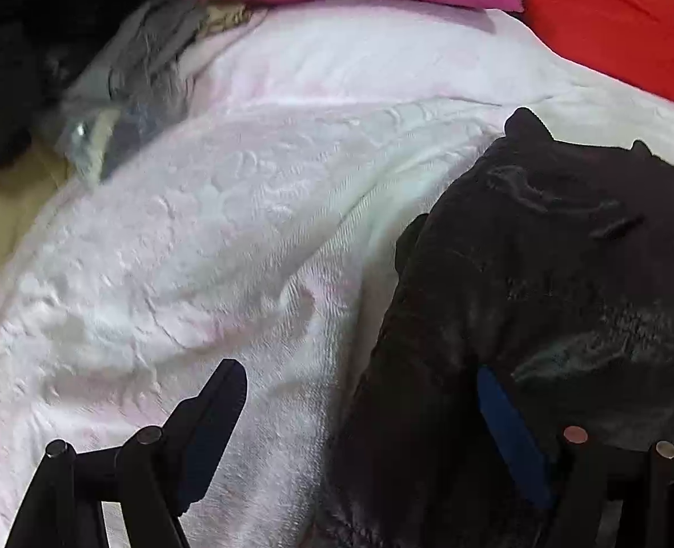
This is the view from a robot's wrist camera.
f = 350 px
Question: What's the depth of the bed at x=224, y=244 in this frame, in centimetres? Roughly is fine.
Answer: About 23 centimetres from the camera.

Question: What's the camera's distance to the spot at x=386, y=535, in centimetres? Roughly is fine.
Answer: 8 centimetres or so.

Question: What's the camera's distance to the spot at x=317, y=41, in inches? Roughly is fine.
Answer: 14 inches or so.

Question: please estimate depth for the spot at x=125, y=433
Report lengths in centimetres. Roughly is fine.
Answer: It's roughly 16 centimetres from the lens.

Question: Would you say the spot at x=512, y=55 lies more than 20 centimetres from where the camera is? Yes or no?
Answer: Yes

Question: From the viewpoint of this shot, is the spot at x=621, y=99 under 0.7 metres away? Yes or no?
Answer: Yes

